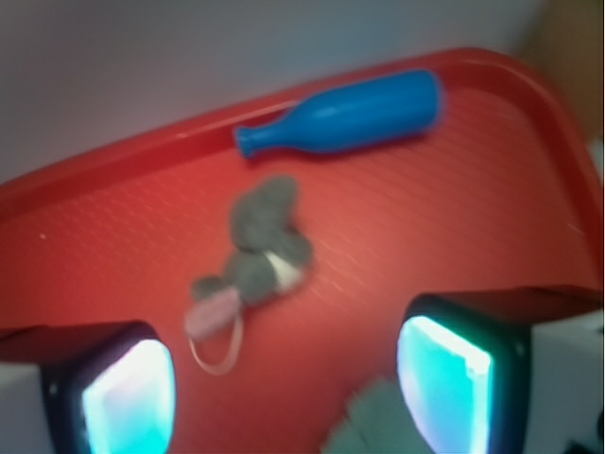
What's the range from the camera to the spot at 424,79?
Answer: 6.2 in
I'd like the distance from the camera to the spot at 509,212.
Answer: 6.5 in
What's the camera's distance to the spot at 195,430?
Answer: 6.1 in
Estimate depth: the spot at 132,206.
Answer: 7.5 in
